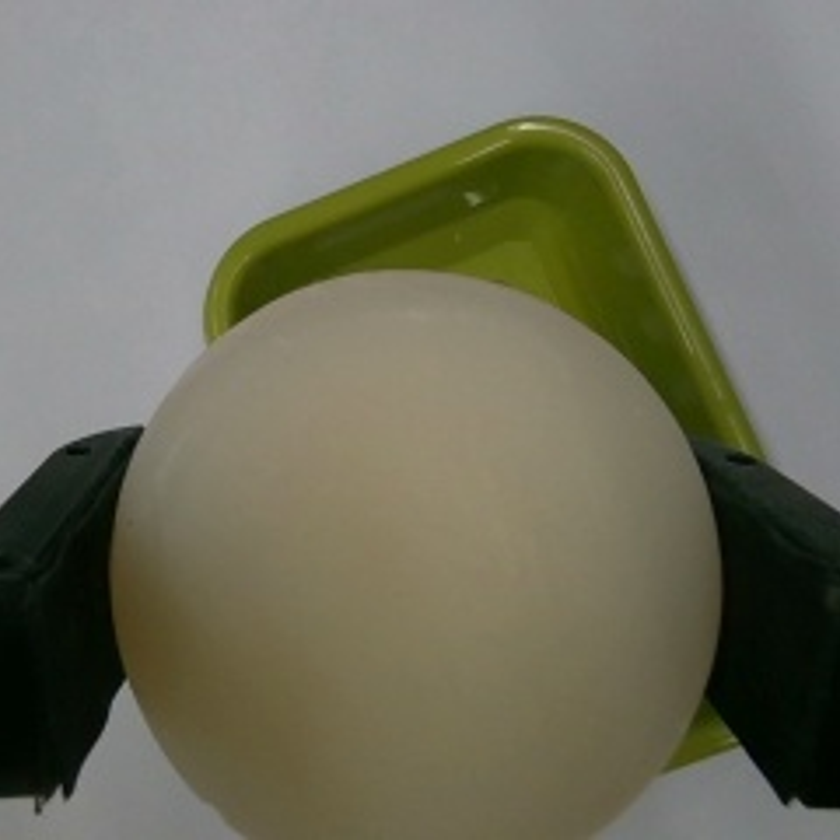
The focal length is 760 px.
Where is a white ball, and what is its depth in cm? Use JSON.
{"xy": [418, 551], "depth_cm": 7.1}
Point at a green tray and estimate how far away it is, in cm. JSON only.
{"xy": [516, 211], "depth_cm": 17.2}
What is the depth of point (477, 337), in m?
0.075
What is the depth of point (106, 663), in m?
0.082
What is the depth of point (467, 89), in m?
0.192
